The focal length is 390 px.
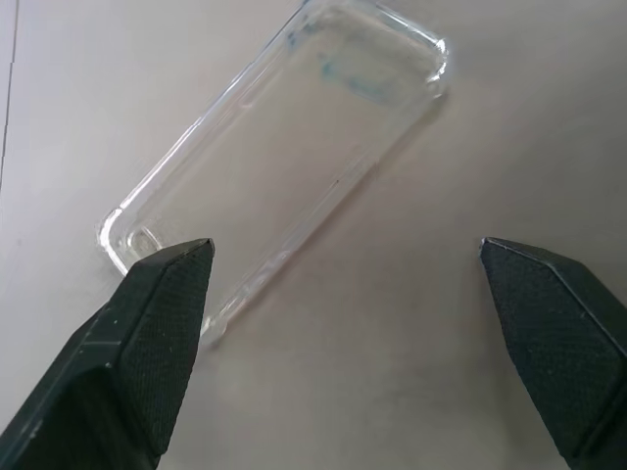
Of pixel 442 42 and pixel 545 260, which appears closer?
pixel 545 260

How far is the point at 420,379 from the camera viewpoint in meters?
0.096

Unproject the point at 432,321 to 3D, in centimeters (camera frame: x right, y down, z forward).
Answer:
(3.1, 2.2, 9.9)

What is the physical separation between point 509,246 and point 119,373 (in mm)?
80

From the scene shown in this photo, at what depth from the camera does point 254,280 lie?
116 mm

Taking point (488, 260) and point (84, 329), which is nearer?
point (84, 329)

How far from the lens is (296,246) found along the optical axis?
114 mm

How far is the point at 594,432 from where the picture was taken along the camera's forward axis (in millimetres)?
61

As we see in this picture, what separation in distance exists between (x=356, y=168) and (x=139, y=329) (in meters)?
0.075

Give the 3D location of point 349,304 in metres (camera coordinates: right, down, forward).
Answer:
(0.010, 0.019, 0.106)

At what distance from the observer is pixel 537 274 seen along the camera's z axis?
7.6cm

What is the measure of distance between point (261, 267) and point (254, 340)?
0.021 metres

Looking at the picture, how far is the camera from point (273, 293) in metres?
0.113

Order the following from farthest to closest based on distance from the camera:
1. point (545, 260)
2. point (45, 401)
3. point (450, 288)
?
1. point (450, 288)
2. point (545, 260)
3. point (45, 401)

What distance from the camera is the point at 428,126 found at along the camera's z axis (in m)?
0.109

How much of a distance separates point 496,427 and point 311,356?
4.7 centimetres

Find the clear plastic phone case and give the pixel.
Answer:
(278, 163)

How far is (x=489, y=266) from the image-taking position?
96mm
